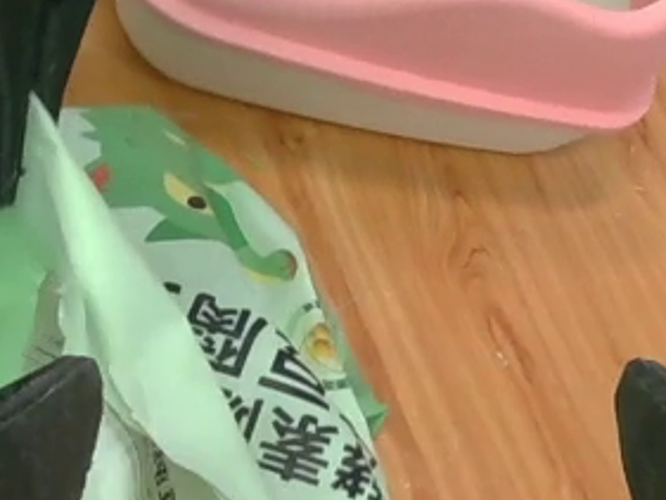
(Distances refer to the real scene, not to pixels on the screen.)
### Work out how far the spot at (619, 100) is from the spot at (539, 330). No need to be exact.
15 cm

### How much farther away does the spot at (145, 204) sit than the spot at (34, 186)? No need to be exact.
7 cm

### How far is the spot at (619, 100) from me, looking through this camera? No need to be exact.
55 cm

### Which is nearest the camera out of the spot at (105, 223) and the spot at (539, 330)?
the spot at (105, 223)

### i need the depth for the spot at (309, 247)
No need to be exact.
53 cm

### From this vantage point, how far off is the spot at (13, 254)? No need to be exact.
28 cm

